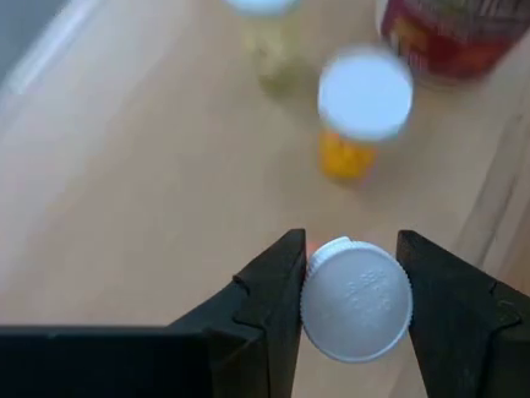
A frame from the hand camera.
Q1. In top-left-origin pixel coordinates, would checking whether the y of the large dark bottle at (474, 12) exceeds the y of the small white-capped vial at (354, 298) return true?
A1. No

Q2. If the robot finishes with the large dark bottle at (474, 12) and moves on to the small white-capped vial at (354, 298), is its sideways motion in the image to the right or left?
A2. Left

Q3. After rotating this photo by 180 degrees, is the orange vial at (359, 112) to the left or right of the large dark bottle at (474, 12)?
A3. Right

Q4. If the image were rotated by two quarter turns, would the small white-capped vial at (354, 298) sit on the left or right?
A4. Left

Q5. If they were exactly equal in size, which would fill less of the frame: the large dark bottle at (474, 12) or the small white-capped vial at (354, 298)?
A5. The large dark bottle

